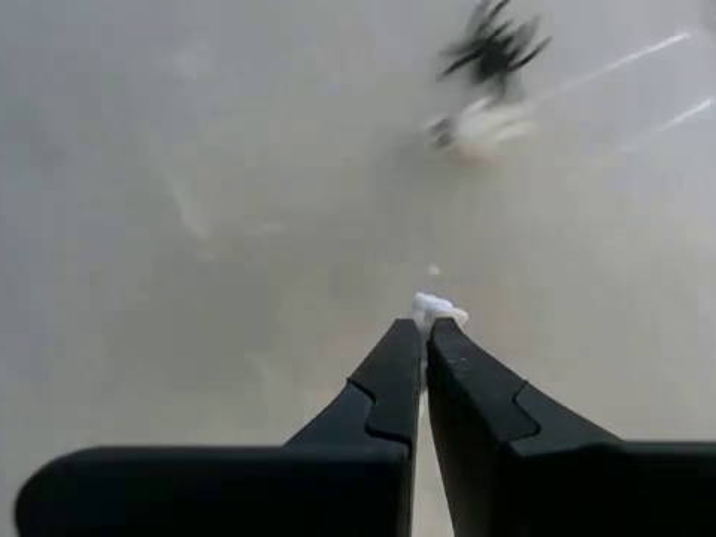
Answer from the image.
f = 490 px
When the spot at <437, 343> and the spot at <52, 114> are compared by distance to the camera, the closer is the spot at <437, 343>.
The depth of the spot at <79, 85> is 147 mm.
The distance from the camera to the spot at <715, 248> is 164 mm.
